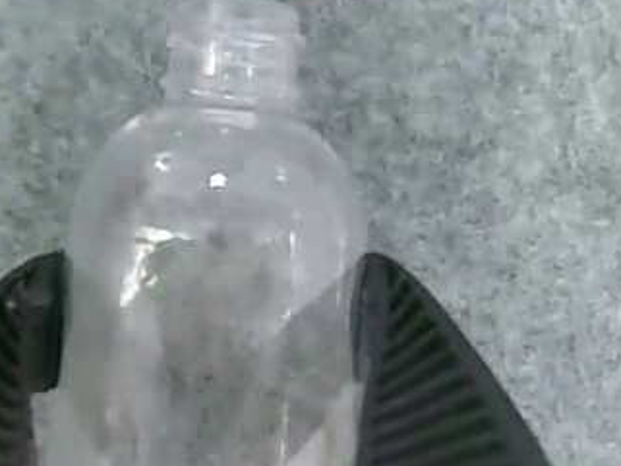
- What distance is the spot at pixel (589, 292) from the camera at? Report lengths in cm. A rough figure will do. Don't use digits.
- Sixteen centimetres.
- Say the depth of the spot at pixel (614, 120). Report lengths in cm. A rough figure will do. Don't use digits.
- Sixteen centimetres.
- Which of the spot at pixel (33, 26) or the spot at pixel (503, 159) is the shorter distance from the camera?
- The spot at pixel (33, 26).
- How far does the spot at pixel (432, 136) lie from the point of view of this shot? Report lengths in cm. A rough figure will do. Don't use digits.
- Fifteen centimetres.
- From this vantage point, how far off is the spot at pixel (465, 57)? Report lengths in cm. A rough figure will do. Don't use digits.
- Fifteen centimetres.
